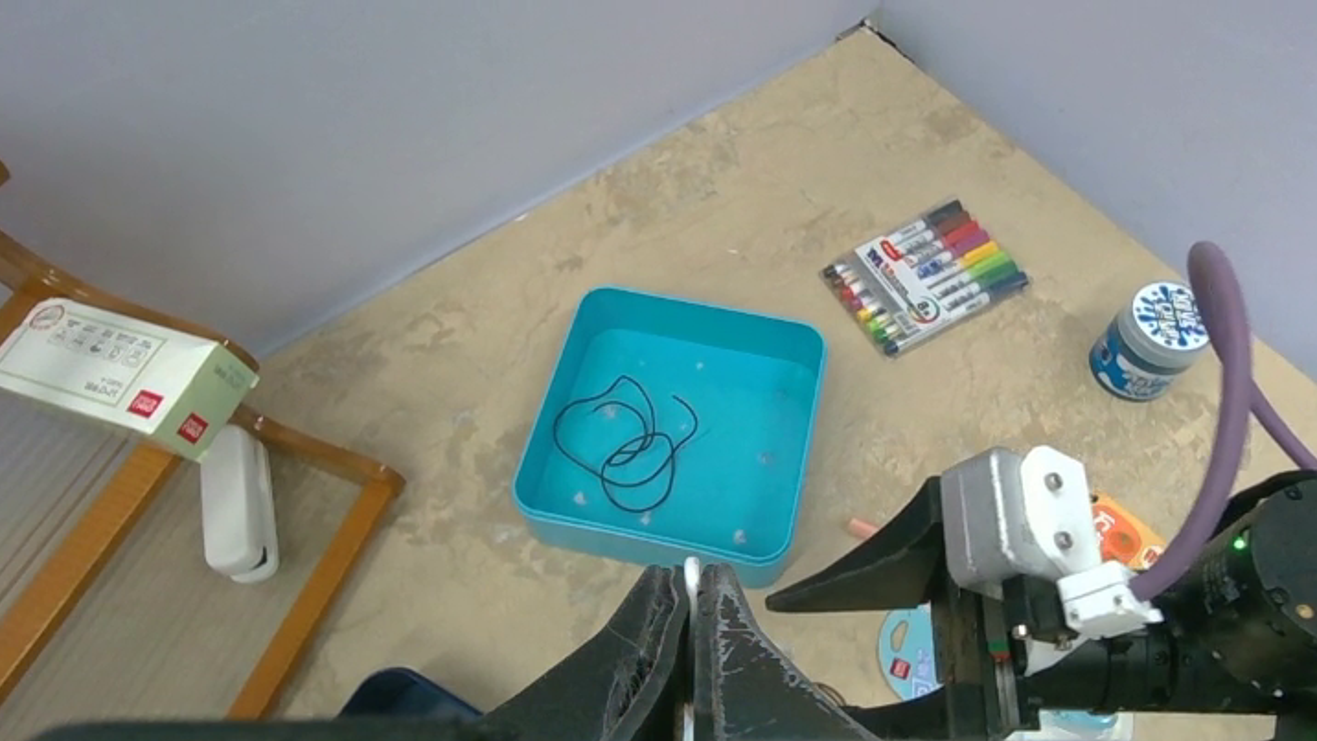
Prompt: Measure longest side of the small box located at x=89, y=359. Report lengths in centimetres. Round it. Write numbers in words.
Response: Twelve centimetres

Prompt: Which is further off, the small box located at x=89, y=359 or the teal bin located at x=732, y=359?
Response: The teal bin

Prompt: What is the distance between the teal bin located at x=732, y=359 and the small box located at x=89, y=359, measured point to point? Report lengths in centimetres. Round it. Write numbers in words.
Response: Thirty-nine centimetres

